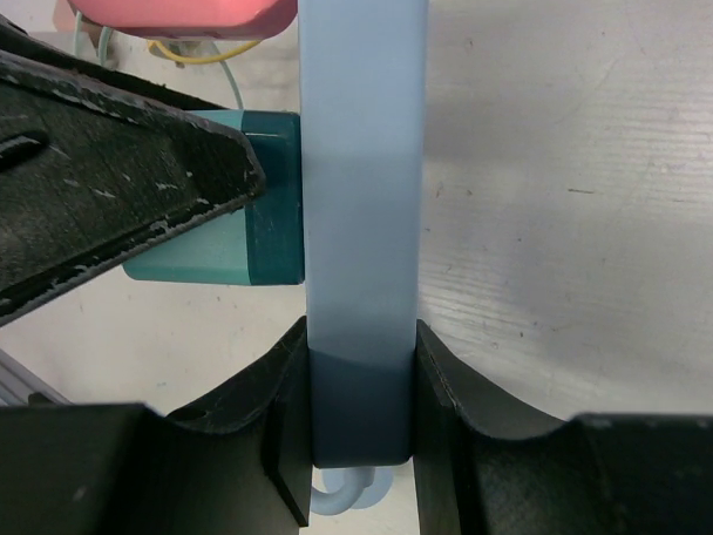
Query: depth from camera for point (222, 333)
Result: 33.2 cm.
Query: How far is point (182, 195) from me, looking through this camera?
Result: 8.3 cm.
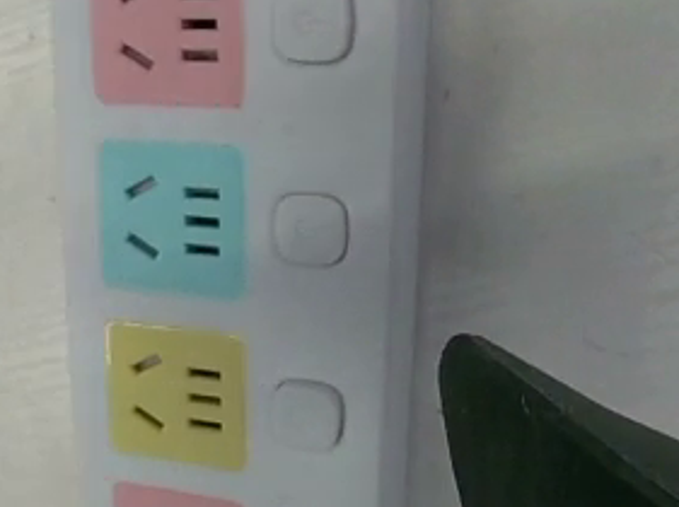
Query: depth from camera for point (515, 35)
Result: 20.7 cm.
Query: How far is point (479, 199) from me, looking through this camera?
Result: 21.8 cm.
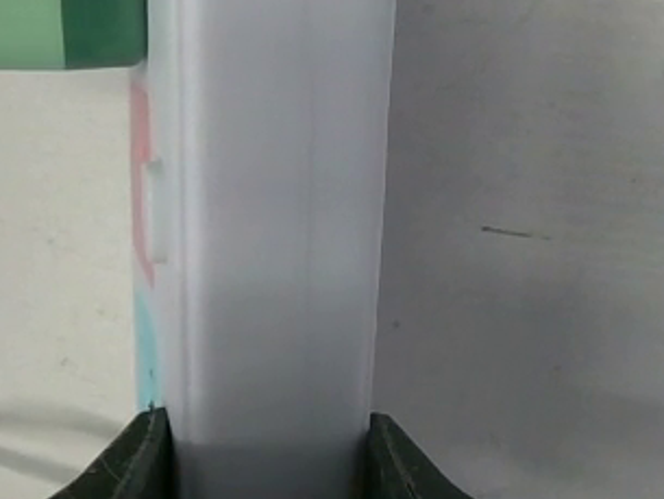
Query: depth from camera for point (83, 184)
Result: 21.5 cm.
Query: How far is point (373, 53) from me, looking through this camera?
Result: 11.3 cm.
